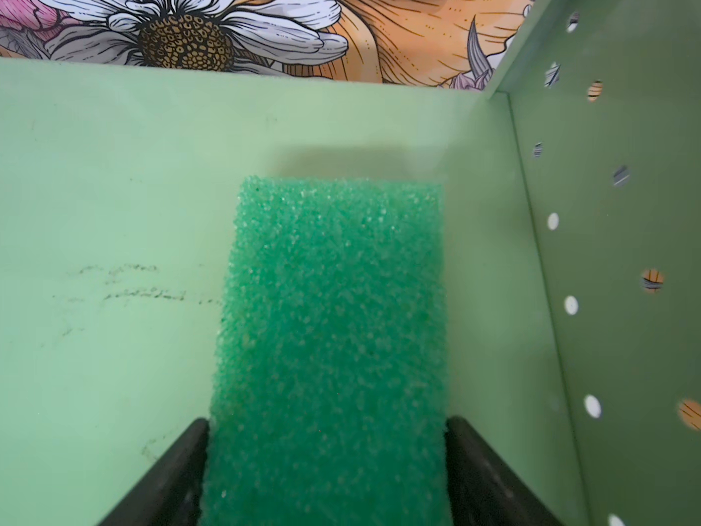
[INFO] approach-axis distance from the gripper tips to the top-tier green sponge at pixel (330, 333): 10 millimeters
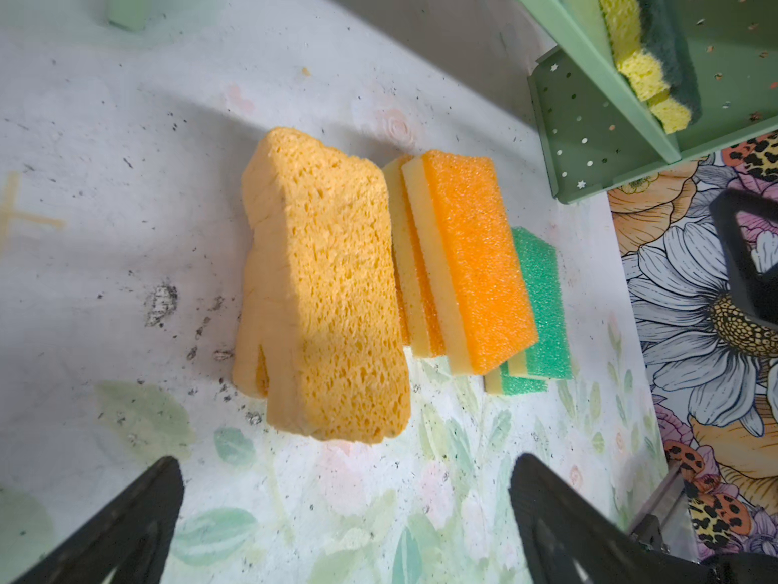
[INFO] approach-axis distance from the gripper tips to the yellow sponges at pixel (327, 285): 54 millimeters
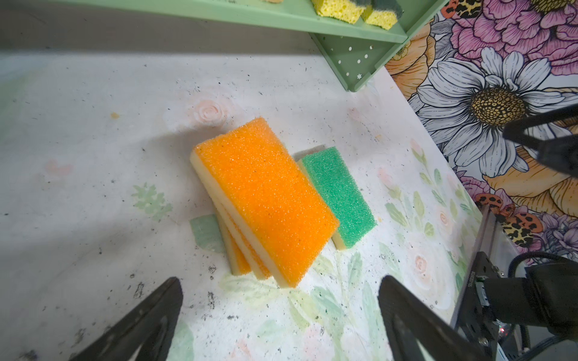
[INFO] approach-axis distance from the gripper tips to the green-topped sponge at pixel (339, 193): 163 millimeters
